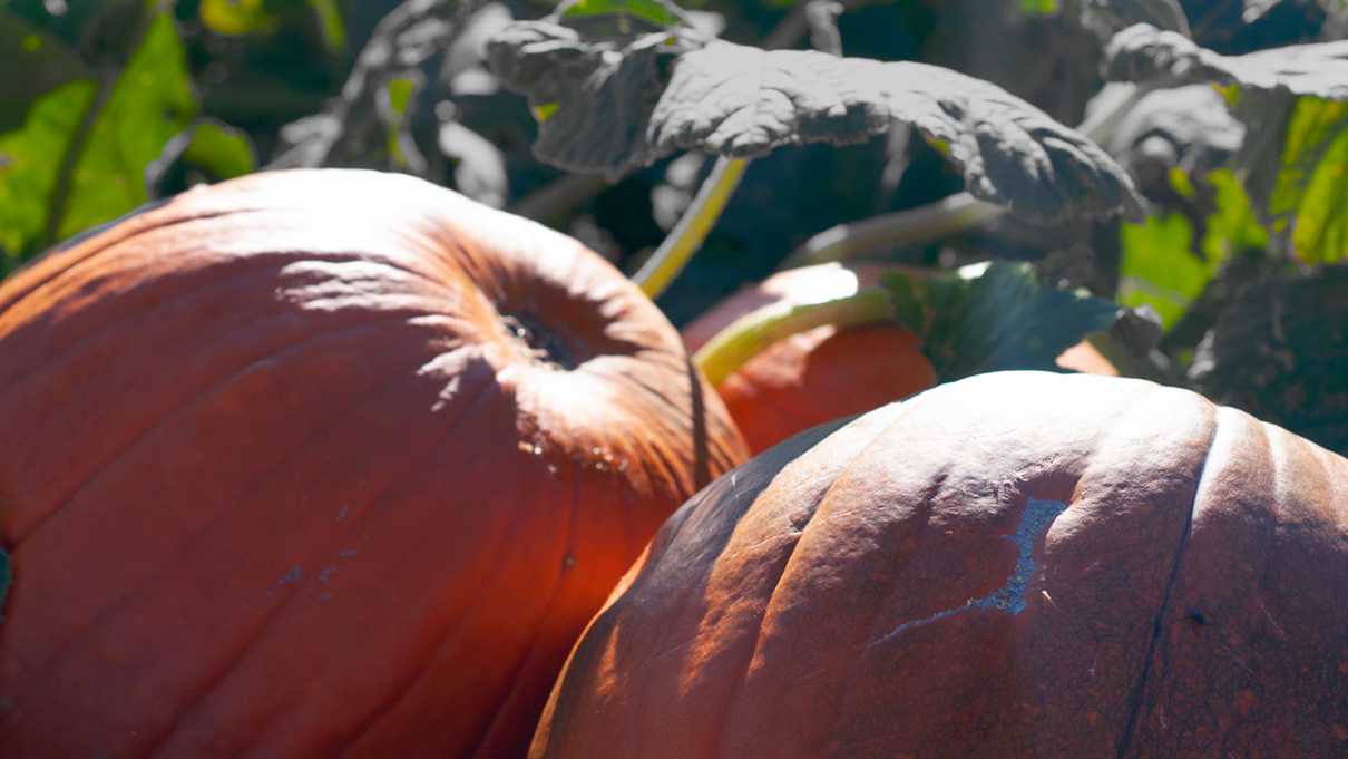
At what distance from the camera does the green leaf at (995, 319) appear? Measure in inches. 36.6 inches
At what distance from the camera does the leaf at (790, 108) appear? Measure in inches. 31.0 inches
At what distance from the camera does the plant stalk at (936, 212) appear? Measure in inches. 44.7 inches
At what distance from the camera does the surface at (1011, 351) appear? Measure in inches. 35.6 inches
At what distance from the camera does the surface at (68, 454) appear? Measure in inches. 30.4 inches
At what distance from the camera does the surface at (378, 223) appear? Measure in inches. 32.9 inches
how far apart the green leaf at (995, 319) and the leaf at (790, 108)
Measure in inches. 7.6 inches
